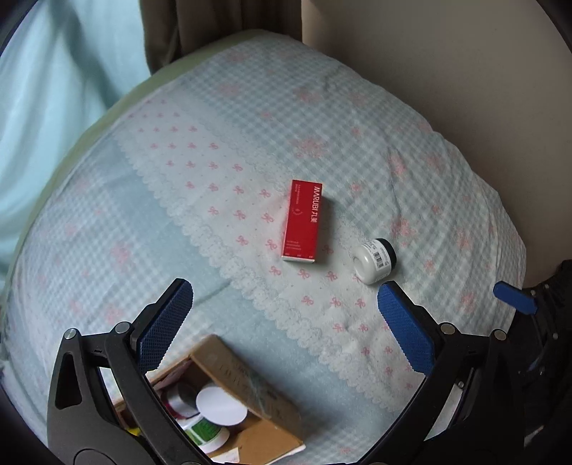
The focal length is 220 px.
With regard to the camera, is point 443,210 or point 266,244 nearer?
point 266,244

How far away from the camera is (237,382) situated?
190 mm

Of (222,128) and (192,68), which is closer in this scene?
(222,128)

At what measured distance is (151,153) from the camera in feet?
1.081

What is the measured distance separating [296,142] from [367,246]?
20.0cm

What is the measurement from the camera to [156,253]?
28.6 cm

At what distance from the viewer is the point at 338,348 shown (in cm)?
27.0

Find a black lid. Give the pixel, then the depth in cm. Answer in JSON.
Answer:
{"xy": [390, 252], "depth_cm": 26.0}

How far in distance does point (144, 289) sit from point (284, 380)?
0.246 m

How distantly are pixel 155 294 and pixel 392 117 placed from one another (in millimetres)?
533

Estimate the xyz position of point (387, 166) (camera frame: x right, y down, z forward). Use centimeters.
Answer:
(17.3, -8.9, 34.2)

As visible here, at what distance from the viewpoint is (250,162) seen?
13.14 inches

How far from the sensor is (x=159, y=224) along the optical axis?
298mm

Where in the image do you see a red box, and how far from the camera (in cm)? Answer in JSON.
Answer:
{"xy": [303, 222], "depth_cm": 27.6}

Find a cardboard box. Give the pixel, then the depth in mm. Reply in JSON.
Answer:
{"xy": [247, 376], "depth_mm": 223}

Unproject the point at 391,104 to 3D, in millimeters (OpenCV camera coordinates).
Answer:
(231, -251, 399)

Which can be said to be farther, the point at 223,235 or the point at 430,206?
the point at 430,206

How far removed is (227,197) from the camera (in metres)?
0.316

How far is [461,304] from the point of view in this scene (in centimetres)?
27.7

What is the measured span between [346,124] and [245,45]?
336mm
